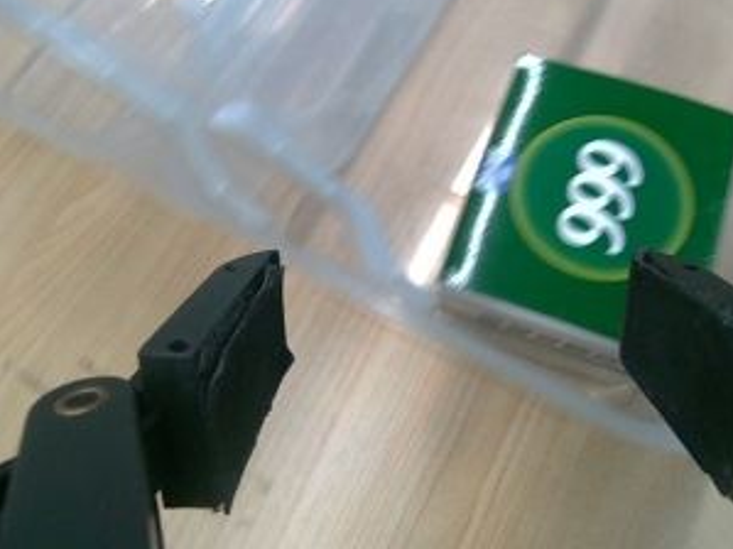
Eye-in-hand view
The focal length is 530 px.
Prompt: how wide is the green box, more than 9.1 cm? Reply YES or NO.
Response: NO

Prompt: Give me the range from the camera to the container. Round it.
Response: Roughly 29 cm

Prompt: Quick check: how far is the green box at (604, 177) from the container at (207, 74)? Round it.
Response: Roughly 22 cm

